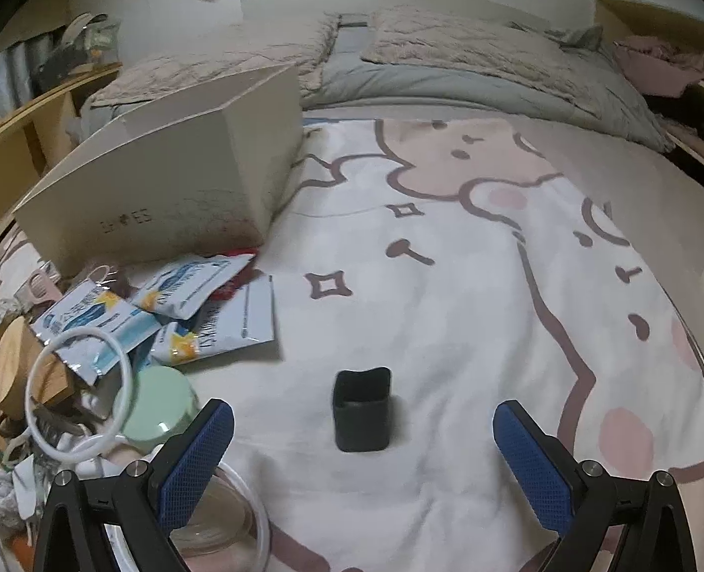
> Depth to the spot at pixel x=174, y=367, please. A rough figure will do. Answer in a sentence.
The distance between the lens and the spot at pixel x=174, y=367 is 156 millimeters.
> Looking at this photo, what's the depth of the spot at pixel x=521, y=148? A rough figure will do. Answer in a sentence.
The camera is separated from the spot at pixel x=521, y=148 by 350 millimeters.
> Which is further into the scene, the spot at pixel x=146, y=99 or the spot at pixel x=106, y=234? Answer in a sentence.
Of the spot at pixel x=146, y=99 and the spot at pixel x=106, y=234, the more distant from the viewpoint is the spot at pixel x=146, y=99.
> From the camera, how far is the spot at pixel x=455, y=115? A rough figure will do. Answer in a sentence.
The depth of the spot at pixel x=455, y=115 is 559 millimeters.
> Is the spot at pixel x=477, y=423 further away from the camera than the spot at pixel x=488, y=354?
Nope.
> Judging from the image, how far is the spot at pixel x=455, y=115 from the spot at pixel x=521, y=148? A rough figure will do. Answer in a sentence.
As the crow flies, the spot at pixel x=455, y=115 to the spot at pixel x=521, y=148 is 270 millimeters.
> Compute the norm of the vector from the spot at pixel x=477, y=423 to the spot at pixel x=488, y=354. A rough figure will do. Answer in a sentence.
From the spot at pixel x=477, y=423 to the spot at pixel x=488, y=354 it is 40 millimeters.
